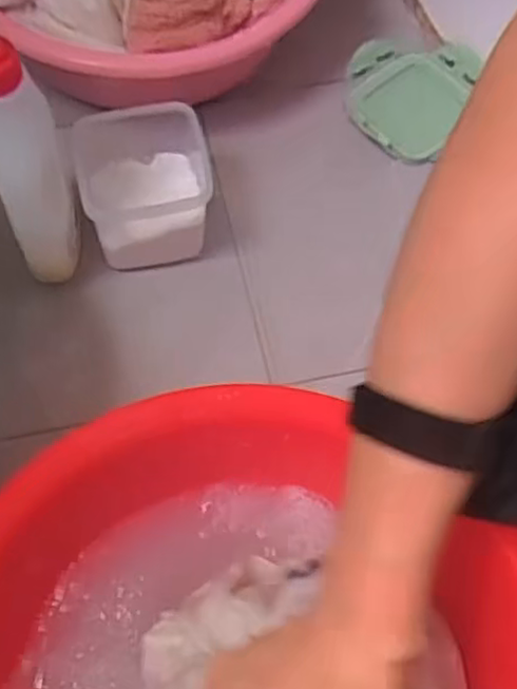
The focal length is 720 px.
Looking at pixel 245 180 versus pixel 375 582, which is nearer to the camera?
pixel 375 582

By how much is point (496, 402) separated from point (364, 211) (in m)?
0.426

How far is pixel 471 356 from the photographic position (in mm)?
293

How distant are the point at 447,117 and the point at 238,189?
0.691 feet

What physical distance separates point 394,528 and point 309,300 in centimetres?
37.3

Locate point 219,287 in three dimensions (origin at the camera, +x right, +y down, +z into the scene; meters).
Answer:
(-0.035, -0.048, 0.639)

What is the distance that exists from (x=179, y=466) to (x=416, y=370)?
216mm

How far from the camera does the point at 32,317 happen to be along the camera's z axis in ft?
1.997

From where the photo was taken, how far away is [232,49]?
0.617 metres

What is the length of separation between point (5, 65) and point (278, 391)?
0.841 ft

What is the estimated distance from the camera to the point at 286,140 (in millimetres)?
707

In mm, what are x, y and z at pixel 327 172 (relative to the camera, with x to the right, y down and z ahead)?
(62, -157, 704)

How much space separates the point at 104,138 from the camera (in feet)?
2.026

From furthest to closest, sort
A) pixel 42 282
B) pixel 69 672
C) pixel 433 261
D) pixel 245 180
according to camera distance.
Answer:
1. pixel 245 180
2. pixel 42 282
3. pixel 69 672
4. pixel 433 261

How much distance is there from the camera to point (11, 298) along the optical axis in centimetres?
60.3

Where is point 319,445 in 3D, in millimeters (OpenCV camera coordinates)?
(40, 69, 482)

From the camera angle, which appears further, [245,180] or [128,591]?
[245,180]

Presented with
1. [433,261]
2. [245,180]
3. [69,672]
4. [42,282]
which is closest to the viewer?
[433,261]

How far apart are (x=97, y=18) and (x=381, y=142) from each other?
0.273m

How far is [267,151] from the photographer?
70.0cm

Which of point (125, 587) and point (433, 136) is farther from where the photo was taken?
point (433, 136)

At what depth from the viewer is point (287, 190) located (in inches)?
27.26

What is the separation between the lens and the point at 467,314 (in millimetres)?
291
